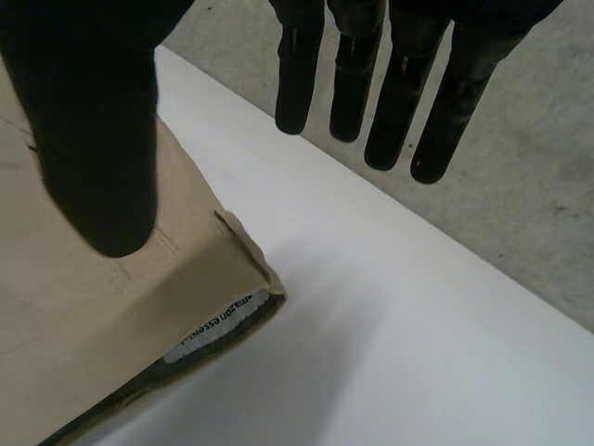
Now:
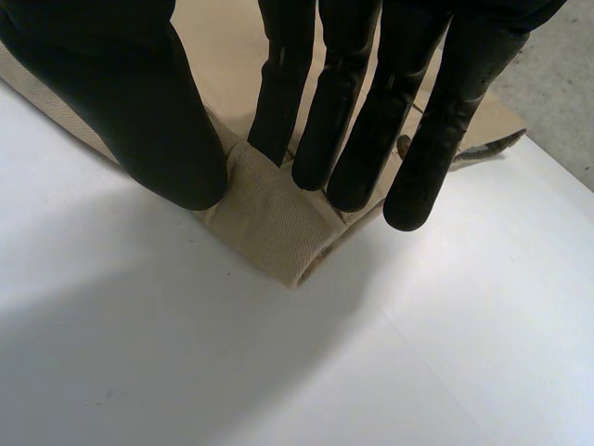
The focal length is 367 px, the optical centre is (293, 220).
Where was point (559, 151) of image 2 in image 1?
[471, 240]
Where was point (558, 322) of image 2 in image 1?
out of view
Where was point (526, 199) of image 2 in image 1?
[450, 328]
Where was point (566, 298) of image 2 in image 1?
out of view
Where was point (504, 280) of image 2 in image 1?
out of view
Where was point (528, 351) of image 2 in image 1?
out of view
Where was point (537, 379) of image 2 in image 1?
out of view
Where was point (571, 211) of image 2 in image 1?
[498, 322]
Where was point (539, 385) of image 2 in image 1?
out of view
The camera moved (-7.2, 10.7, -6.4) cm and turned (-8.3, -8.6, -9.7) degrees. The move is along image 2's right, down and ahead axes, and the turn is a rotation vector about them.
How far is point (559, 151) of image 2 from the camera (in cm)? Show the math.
Same point in image 1: (471, 240)
Lens distortion: small
Corrected for the turn = (471, 240) rotated by (8.3, 8.6, 9.7) degrees = (542, 224)
Parallax in y = 224 - 151 = 73 px
Pixels from centre = 224 - 220 = 4 px
Depth = (focal length * move down - pixels from centre * move ahead) / parallax = (367 * 10.7 - 4 * (-6.4)) / 73 = (3926.9 - (-25.6)) / 73 = 3952.5 / 73 = 54.1 cm
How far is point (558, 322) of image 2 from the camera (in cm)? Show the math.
Same point in image 1: out of view, so can't triangulate
Estimated depth: about 32.5 cm
